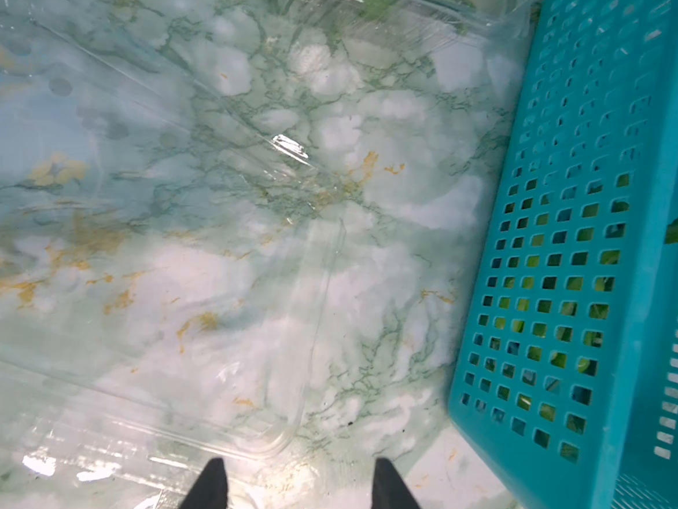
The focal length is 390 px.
Depth estimate for the spot at (351,40), please. Measure in metres. Roughly is fine.
0.21 m

Is the spot at (324,448) nearer the camera than the spot at (146,80), or is it the reverse?
The spot at (146,80)

Compute the depth of the spot at (339,104) in camera coordinates. Measure in metres. Roughly is fine.
0.21 m

